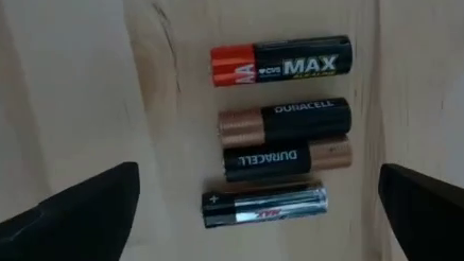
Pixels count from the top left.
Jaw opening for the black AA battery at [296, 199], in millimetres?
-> 13 millimetres
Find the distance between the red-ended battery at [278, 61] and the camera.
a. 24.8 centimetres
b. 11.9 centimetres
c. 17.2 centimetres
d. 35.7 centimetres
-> b.
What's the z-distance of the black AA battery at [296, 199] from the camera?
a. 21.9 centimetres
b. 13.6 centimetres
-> b.
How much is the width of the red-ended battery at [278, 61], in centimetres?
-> 1.4 centimetres
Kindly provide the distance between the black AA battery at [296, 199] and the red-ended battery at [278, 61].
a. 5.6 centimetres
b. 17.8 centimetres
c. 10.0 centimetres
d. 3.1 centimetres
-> a.
